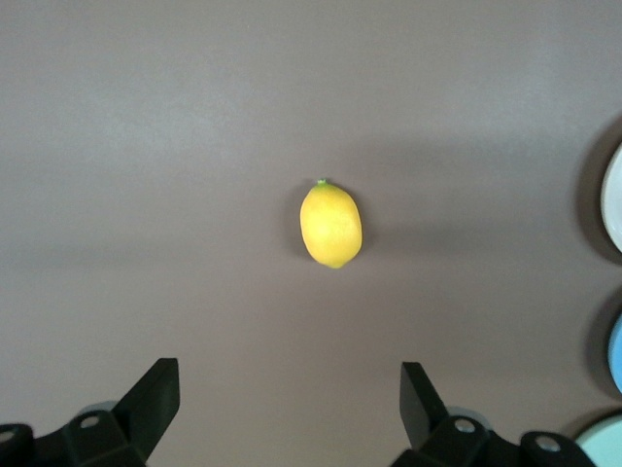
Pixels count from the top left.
* **the lemon at [331, 224] camera range:** 372 mm.
* **Distance (the spot at pixel [54, 130], the spot at pixel [264, 23]):** 250 mm.
* **Distance (the spot at pixel [307, 414], the lemon at [331, 224]):** 277 mm.
* **the spot at pixel [264, 23] depth value:** 377 mm.
* **farther target (the spot at pixel [307, 414], the spot at pixel [54, 130]):** The spot at pixel [307, 414].
* **farther from camera (the spot at pixel [500, 54] vs the spot at pixel [267, 394]):** The spot at pixel [267, 394].
